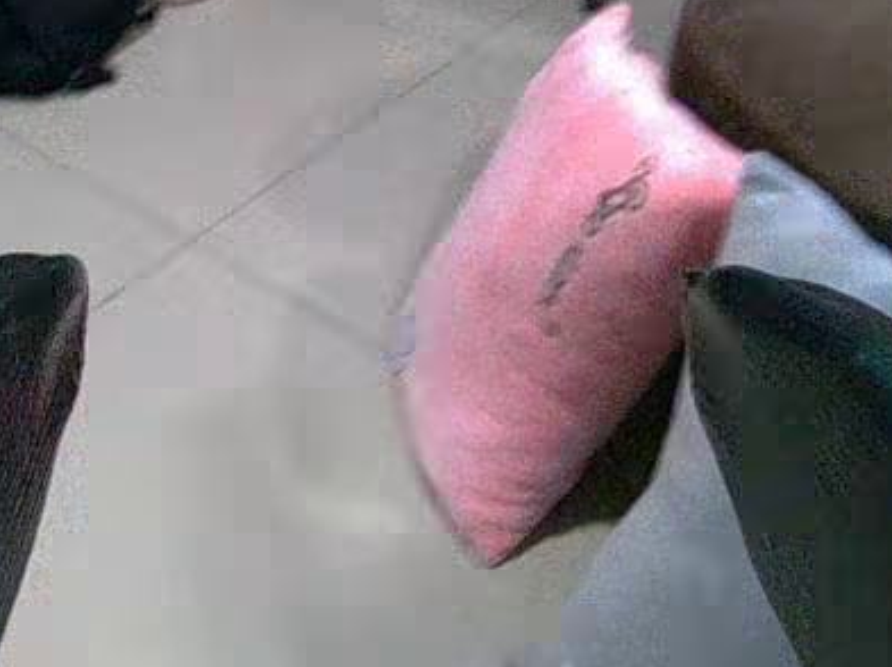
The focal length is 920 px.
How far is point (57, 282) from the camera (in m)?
0.09
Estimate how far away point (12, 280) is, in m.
0.09
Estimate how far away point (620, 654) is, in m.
0.53
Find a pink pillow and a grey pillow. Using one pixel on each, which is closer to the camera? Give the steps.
Pink pillow: pixel (550, 291), depth ~ 62.2 cm
Grey pillow: pixel (672, 643), depth ~ 49.8 cm
Depths: 49.8 < 62.2
Closer to the camera: grey pillow
